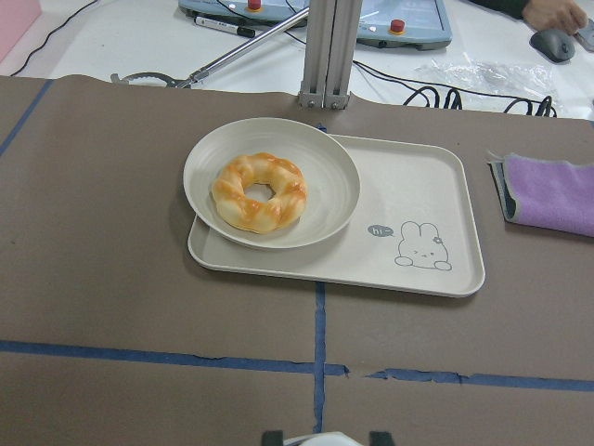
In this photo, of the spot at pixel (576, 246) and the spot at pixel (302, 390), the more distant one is the spot at pixel (576, 246).
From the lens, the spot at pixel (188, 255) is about 44.8 centimeters away.
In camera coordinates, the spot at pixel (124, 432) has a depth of 34.1 centimeters.
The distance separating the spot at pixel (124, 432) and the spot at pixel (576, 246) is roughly 49.5 centimeters.
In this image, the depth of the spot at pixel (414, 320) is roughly 41.7 centimeters.
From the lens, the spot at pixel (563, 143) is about 60.2 centimeters away.
